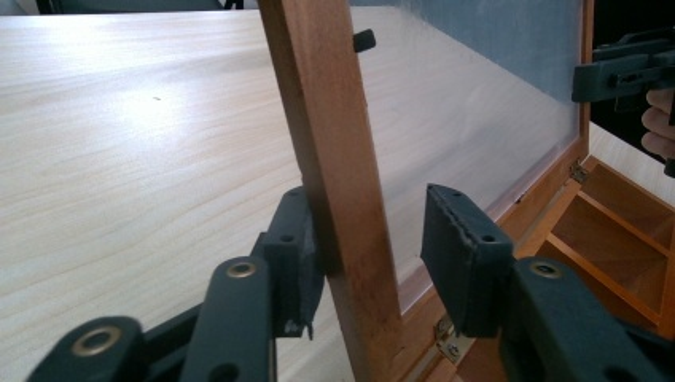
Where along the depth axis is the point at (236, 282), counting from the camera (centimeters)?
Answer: ~6.5 centimeters
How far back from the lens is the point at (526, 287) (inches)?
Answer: ~2.4 inches
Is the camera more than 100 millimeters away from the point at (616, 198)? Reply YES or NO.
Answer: YES
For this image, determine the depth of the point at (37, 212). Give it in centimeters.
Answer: ~16.4 centimeters
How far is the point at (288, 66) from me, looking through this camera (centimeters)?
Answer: ~6.9 centimeters
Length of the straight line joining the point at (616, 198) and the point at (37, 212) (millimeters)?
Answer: ~355 millimeters
